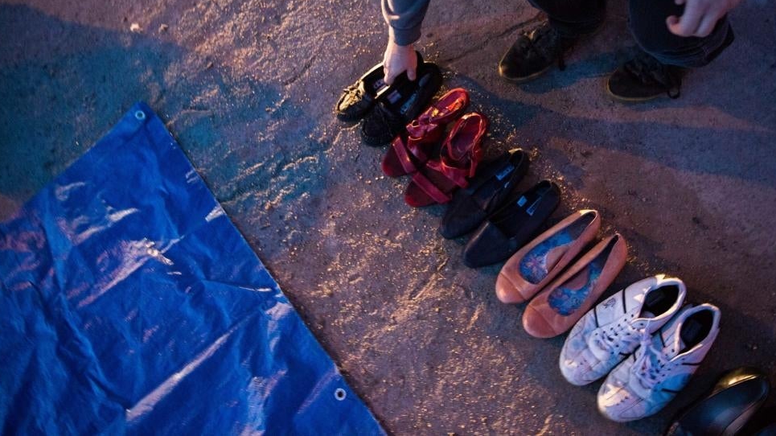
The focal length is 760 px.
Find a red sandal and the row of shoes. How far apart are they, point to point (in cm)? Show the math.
Red sandal: pixel (449, 163), depth ≈ 151.6 cm
Row of shoes: pixel (544, 259), depth ≈ 147.0 cm
Gap across the image ≈ 26.0 cm
Depth gap = 151.6 − 147.0 = 4.6 cm
Straight-line distance = √(gap across the image² + depth gap²) = √(26.0² + 4.6²) = 26.4 cm
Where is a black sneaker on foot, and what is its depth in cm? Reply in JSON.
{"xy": [535, 53], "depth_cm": 157.7}
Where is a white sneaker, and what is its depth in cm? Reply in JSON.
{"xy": [618, 327], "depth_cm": 138.4}
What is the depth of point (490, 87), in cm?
162.6
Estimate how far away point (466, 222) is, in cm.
150.9
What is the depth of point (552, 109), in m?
1.591
